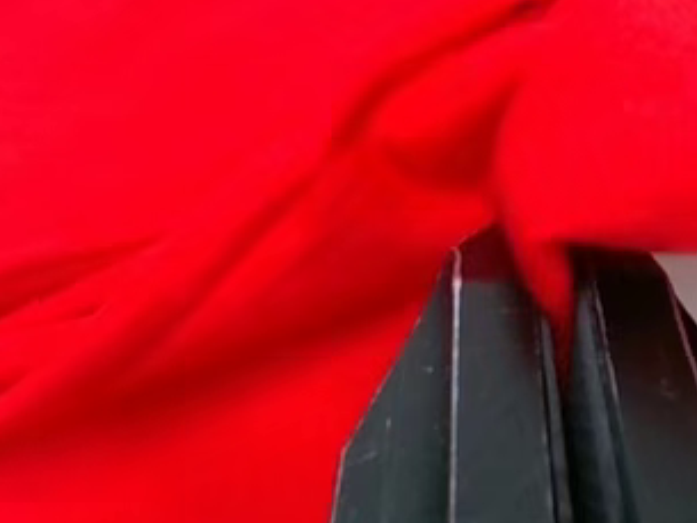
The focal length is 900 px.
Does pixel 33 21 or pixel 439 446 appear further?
pixel 33 21

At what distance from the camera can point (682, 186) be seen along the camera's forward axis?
0.07 meters

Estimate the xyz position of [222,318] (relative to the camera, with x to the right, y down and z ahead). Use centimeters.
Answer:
(-1.4, 0.6, 10.3)

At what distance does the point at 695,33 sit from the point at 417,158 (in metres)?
0.03

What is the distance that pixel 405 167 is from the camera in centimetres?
9.5

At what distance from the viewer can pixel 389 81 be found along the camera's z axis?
104 mm

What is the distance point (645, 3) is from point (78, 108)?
9.0cm

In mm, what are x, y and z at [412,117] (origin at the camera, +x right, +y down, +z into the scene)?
(7, -15, 95)

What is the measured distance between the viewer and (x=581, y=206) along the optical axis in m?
0.07

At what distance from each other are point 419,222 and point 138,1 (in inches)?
2.92

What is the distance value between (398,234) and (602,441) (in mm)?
36

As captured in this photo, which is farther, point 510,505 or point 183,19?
point 183,19

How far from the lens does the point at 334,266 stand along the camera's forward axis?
3.82 inches

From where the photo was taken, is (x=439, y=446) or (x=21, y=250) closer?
(x=439, y=446)

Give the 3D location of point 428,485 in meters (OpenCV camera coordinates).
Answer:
(0.006, 0.015, 0.062)

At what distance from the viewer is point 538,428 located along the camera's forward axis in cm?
6.2

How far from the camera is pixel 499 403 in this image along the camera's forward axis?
0.06m

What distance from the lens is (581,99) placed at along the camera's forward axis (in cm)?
7.2

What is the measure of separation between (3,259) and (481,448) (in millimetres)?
87

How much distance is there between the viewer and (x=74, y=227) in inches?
4.95
